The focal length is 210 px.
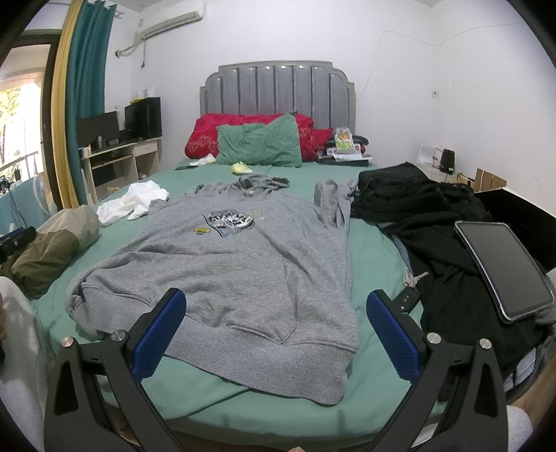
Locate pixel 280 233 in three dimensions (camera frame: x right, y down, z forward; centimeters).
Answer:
(0.4, -0.1, 51.5)

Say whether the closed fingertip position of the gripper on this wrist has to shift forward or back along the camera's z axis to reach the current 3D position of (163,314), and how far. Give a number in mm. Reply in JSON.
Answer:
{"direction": "back", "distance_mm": 47}

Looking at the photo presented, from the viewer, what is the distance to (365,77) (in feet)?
5.091

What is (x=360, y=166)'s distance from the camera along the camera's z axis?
131.9 cm

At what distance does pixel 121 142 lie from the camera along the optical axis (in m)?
1.499

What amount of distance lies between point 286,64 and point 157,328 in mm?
2159

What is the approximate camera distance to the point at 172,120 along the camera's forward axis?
6.069 ft

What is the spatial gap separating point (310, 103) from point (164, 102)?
1.531 meters

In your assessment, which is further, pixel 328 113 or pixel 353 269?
pixel 328 113

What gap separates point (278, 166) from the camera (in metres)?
1.274

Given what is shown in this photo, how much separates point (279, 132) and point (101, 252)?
116.4 cm

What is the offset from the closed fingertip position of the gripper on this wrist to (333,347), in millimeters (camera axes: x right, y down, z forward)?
(57, 85, 70)

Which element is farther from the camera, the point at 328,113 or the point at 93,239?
the point at 328,113

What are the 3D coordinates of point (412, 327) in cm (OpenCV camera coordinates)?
(5.7, 4.0, 7.1)

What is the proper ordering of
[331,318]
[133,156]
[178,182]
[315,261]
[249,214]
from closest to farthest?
1. [331,318]
2. [315,261]
3. [249,214]
4. [178,182]
5. [133,156]

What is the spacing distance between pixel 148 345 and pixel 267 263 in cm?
35.0

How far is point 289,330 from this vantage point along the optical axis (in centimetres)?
24.9

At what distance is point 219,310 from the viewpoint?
11.03 inches

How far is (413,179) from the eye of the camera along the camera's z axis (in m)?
0.519

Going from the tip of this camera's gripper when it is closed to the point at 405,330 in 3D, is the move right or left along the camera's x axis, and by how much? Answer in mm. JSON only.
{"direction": "right", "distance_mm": 51}

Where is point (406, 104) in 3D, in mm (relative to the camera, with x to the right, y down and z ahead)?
(1321, -1333, 1634)

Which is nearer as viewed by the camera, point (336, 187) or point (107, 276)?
point (107, 276)

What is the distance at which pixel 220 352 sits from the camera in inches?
8.74

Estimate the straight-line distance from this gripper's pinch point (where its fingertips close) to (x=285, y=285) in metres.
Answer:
0.225

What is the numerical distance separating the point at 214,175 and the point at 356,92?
1.604m

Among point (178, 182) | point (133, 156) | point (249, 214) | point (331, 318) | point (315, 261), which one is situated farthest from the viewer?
point (133, 156)

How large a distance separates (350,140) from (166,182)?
1254mm
